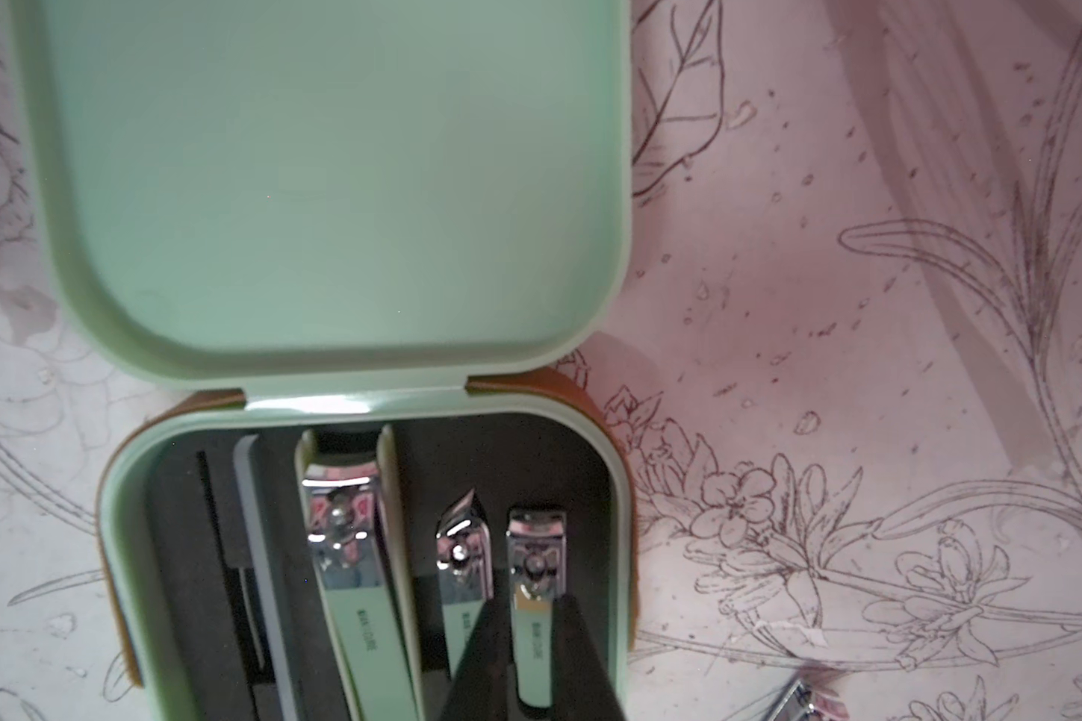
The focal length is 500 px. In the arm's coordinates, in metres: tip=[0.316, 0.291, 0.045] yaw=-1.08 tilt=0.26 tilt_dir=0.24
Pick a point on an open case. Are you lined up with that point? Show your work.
Open case: at (122, 586)
Where the gripper would land: (529, 566)
Error right in the picture ≈ -0.084 m
Error up in the picture ≈ 0.000 m
Picture right, in the arm's axes = (cos(yaw), sin(yaw)) = (cos(-1.08), sin(-1.08)) = (0.471, -0.882)
Picture up, in the arm's axes = (-sin(yaw), cos(yaw)) = (0.882, 0.471)
Move = error right * picture right + error up * picture up = -0.084 * (0.471, -0.882) + 0.000 * (0.882, 0.471) = (-0.040, 0.074) m
New position = tip + move = (0.316, 0.291) + (-0.040, 0.074) = (0.276, 0.365) m
Length of the move = sqrt((-0.040)^2 + 0.074^2) = 0.084 m
Lined up (within 0.02 m)? 0.084 >= 0.02, so no
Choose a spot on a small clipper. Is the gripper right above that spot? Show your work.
Small clipper: at (538, 548)
Where the gripper would land: (529, 566)
Error right in the picture ≈ 0.002 m
Error up in the picture ≈ 0.004 m
Picture right, in the arm's axes = (cos(yaw), sin(yaw)) = (cos(-1.08), sin(-1.08)) = (0.471, -0.882)
Picture up, in the arm's axes = (-sin(yaw), cos(yaw)) = (0.882, 0.471)
Move = error right * picture right + error up * picture up = 0.002 * (0.471, -0.882) + 0.004 * (0.882, 0.471) = (0.004, 0.000) m
New position = tip + move = (0.316, 0.291) + (0.004, 0.000) = (0.320, 0.291) m
Length of the move = sqrt(0.004^2 + 0.000^2) = 0.004 m
Lined up (within 0.02 m)? 0.004 < 0.02, so yes
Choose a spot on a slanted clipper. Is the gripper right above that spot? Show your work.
Slanted clipper: at (466, 562)
Where the gripper would land: (529, 566)
Error right in the picture ≈ -0.013 m
Error up in the picture ≈ 0.000 m
Picture right, in the arm's axes = (cos(yaw), sin(yaw)) = (cos(-1.08), sin(-1.08)) = (0.471, -0.882)
Picture up, in the arm's axes = (-sin(yaw), cos(yaw)) = (0.882, 0.471)
Move = error right * picture right + error up * picture up = -0.013 * (0.471, -0.882) + 0.000 * (0.882, 0.471) = (-0.006, 0.011) m
New position = tip + move = (0.316, 0.291) + (-0.006, 0.011) = (0.310, 0.302) m
Length of the move = sqrt((-0.006)^2 + 0.011^2) = 0.013 m
Lined up (within 0.02 m)? 0.013 < 0.02, so yes
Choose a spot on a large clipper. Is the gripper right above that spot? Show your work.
Large clipper: at (361, 603)
Where the gripper would land: (529, 566)
Error right in the picture ≈ -0.035 m
Error up in the picture ≈ -0.005 m
Picture right, in the arm's axes = (cos(yaw), sin(yaw)) = (cos(-1.08), sin(-1.08)) = (0.471, -0.882)
Picture up, in the arm's axes = (-sin(yaw), cos(yaw)) = (0.882, 0.471)
Move = error right * picture right + error up * picture up = -0.035 * (0.471, -0.882) + (-0.005) * (0.882, 0.471) = (-0.021, 0.029) m
New position = tip + move = (0.316, 0.291) + (-0.021, 0.029) = (0.295, 0.320) m
Length of the move = sqrt((-0.021)^2 + 0.029^2) = 0.036 m
Lined up (within 0.02 m)? 0.036 >= 0.02, so no
